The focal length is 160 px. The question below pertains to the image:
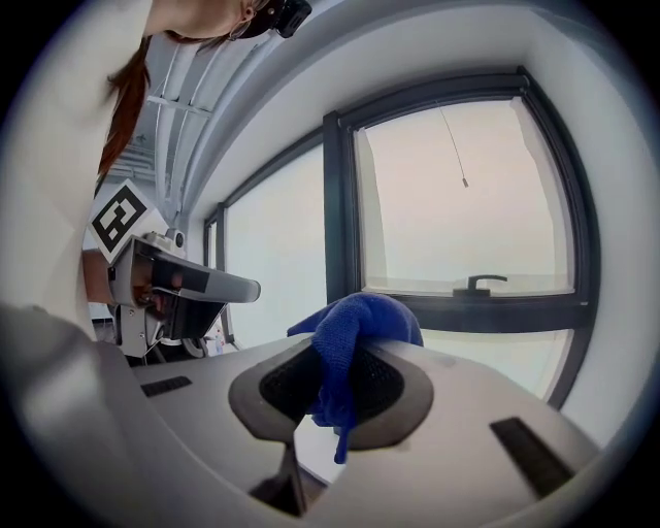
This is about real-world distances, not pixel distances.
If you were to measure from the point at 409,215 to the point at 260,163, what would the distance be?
108.3cm

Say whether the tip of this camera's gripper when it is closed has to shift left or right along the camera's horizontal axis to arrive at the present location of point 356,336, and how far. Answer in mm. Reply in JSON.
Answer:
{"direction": "right", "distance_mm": 21}

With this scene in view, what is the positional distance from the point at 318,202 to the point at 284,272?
0.476 m

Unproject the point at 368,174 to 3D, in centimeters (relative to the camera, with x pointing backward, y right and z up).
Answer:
(-61.4, 15.4, 36.4)

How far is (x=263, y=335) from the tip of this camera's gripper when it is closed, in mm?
1356

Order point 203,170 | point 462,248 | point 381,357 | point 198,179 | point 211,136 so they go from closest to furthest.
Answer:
point 381,357 → point 462,248 → point 211,136 → point 203,170 → point 198,179

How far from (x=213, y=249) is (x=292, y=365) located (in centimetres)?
245.4

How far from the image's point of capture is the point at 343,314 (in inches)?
3.51

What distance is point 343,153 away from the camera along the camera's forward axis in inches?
23.23

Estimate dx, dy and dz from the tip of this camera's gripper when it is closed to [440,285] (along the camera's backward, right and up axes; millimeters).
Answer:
(-364, 379, -36)

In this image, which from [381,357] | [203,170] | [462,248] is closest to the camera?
[381,357]

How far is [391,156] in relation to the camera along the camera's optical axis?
55.2 cm

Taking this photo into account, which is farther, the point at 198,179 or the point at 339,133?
the point at 198,179

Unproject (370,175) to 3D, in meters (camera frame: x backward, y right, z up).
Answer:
(-0.608, 0.161, 0.356)

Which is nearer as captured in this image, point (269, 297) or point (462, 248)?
point (462, 248)

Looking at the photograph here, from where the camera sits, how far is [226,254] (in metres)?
1.665

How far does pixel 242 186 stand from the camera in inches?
49.41

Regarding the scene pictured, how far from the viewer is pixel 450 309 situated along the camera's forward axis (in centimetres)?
39.6

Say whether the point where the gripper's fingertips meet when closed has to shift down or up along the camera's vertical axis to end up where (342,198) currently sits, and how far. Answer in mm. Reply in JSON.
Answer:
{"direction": "up", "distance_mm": 291}

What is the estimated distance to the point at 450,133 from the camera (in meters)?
0.404

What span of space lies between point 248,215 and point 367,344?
1.496m

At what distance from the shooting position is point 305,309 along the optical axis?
844 mm

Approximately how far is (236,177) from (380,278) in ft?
4.517

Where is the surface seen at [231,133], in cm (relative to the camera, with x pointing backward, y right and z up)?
(-67.3, -60.0, 74.6)

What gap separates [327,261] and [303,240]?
0.284 m

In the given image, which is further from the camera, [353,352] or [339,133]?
[339,133]

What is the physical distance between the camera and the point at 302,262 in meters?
0.847
